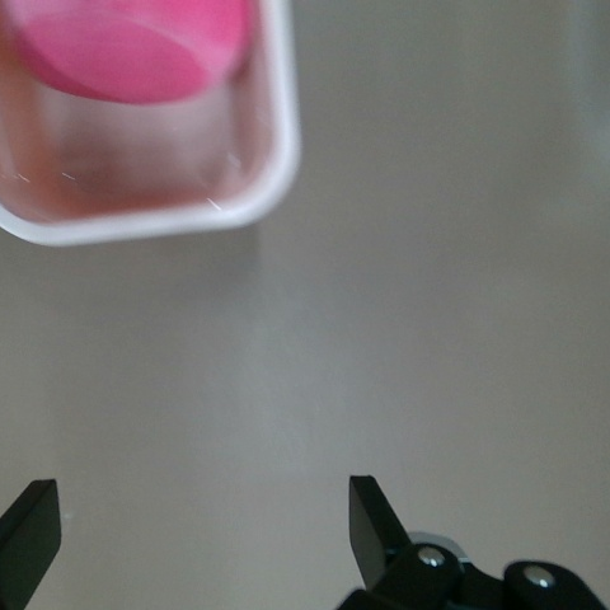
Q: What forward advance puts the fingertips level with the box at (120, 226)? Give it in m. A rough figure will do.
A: 0.20 metres
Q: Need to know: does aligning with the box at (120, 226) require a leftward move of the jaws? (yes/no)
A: yes
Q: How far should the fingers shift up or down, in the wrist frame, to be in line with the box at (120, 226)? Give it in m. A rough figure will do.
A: 0.09 metres up
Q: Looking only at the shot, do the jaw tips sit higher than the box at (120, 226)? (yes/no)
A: no
